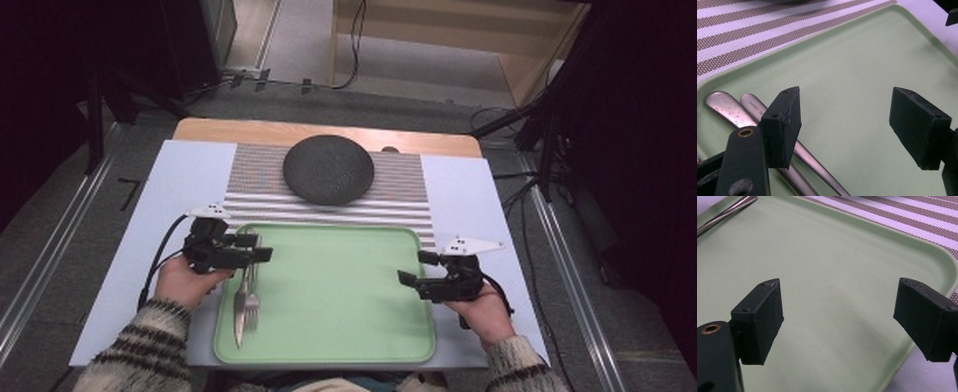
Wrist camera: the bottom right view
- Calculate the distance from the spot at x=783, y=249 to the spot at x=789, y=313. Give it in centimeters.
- My estimate is 9.2 cm.
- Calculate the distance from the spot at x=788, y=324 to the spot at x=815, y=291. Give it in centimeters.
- My estimate is 4.0 cm.
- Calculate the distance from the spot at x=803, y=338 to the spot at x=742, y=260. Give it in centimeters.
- My estimate is 14.1 cm.
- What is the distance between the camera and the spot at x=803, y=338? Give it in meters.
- That's 0.151 m.
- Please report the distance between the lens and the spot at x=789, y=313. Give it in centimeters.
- The depth is 16.7 cm.
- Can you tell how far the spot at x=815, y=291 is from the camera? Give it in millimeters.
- Maybe 174 mm.
